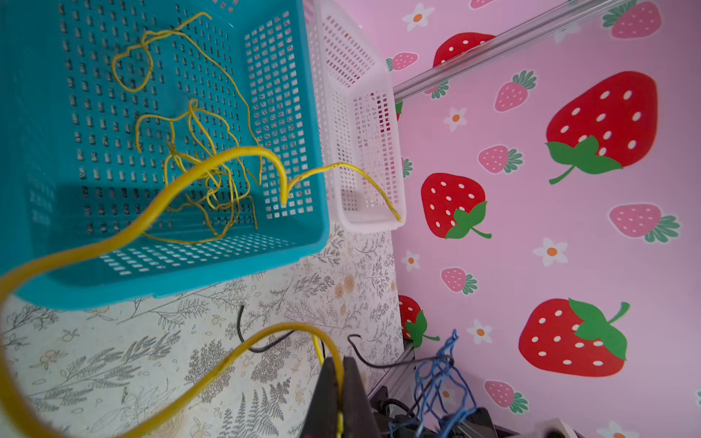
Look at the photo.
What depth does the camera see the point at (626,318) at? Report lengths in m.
0.500m
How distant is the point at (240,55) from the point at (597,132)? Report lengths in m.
0.703m
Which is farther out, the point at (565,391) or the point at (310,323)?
the point at (565,391)
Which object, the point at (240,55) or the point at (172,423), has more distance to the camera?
the point at (240,55)
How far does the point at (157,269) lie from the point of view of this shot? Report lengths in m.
0.182m
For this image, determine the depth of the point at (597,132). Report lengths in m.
0.512m
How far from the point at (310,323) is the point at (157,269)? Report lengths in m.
0.288m
